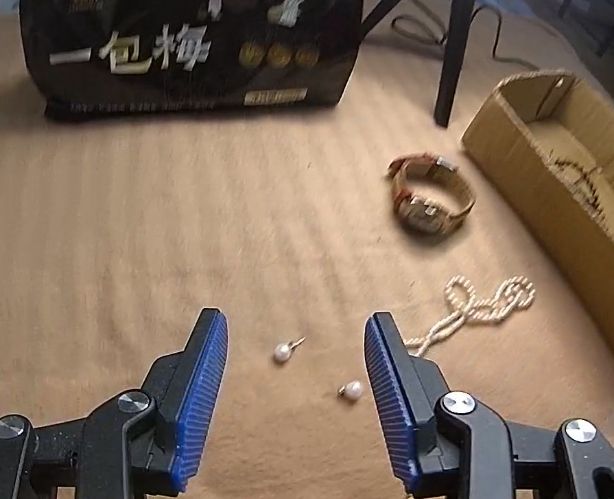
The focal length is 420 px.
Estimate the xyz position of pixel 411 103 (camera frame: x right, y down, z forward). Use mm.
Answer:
(93, -127, 349)

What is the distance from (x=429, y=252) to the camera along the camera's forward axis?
10.56 inches

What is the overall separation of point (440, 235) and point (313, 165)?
0.099 m

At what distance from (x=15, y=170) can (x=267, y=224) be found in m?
0.178

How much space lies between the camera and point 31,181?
0.234 m

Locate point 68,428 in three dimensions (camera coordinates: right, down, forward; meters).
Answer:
(-0.050, 0.040, 0.074)

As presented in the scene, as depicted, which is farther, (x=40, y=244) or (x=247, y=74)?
(x=247, y=74)

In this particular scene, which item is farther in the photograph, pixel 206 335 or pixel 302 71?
pixel 302 71

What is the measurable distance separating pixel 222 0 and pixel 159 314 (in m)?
0.199

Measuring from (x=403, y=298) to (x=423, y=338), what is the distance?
0.027 meters

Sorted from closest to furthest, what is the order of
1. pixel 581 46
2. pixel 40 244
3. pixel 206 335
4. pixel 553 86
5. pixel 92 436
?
pixel 92 436, pixel 206 335, pixel 40 244, pixel 553 86, pixel 581 46

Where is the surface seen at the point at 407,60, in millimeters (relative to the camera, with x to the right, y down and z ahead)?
(103, -189, 388)

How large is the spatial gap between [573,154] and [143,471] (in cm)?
43.2

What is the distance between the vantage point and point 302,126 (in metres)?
0.305

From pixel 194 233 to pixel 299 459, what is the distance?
13.9 centimetres

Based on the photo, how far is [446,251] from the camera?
271 mm

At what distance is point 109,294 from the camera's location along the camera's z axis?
0.693 ft

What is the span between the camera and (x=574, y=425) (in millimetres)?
70

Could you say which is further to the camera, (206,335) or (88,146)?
(88,146)

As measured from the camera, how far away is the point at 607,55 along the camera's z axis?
1.434 metres

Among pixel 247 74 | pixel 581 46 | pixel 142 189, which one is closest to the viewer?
pixel 142 189

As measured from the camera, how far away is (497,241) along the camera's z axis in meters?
0.283

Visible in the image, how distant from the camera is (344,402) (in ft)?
0.684
